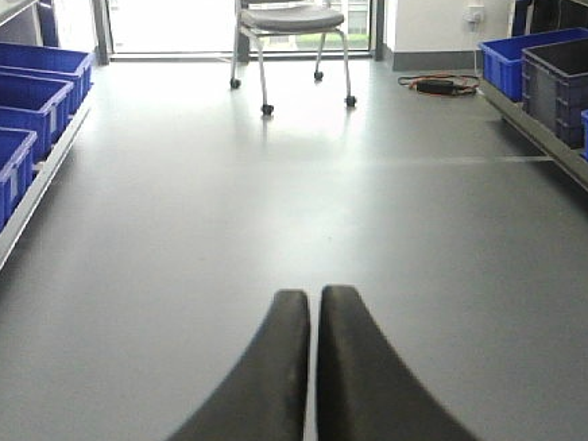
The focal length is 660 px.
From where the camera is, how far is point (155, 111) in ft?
10.466

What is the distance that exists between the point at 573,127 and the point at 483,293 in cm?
71.7

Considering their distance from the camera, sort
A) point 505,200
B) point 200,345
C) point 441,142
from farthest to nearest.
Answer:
point 441,142, point 505,200, point 200,345

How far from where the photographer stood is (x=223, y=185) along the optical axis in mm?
2432

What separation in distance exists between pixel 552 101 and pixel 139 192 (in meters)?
1.467

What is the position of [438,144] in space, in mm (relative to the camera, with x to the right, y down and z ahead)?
(602, -313, 2733)

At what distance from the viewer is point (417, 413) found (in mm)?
80

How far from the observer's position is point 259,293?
5.974 ft

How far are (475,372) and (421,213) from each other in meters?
0.764

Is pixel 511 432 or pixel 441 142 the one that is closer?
pixel 511 432

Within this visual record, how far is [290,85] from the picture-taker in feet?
11.518

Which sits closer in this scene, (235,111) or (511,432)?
(511,432)

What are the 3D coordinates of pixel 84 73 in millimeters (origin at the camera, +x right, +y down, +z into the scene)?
(-797, -561, 2545)

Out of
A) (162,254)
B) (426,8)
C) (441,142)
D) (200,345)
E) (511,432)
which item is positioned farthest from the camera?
(426,8)

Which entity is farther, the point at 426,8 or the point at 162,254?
the point at 426,8

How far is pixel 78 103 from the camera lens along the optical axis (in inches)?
100.11

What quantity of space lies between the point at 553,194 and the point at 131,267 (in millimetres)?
1425

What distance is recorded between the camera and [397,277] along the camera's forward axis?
73.99 inches

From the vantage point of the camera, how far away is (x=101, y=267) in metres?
1.961

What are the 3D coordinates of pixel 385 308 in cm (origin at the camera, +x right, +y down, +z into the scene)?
(23.8, 22.8, 175.9)

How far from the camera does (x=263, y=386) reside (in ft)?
0.281

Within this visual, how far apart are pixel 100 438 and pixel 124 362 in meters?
0.227

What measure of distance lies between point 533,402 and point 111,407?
2.933ft
